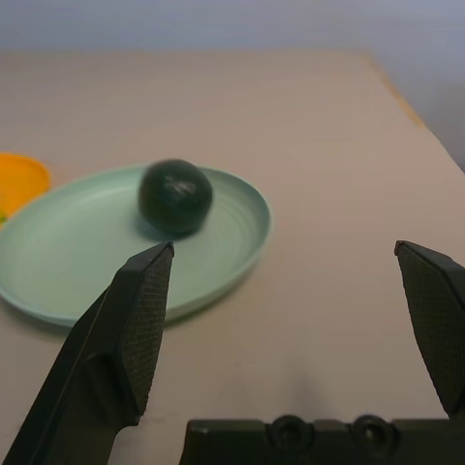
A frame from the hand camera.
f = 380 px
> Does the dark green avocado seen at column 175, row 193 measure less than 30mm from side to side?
No
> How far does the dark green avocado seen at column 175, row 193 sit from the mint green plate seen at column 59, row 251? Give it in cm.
10.0cm
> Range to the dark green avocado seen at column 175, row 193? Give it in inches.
10.3in
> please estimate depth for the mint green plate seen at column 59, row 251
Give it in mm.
280mm
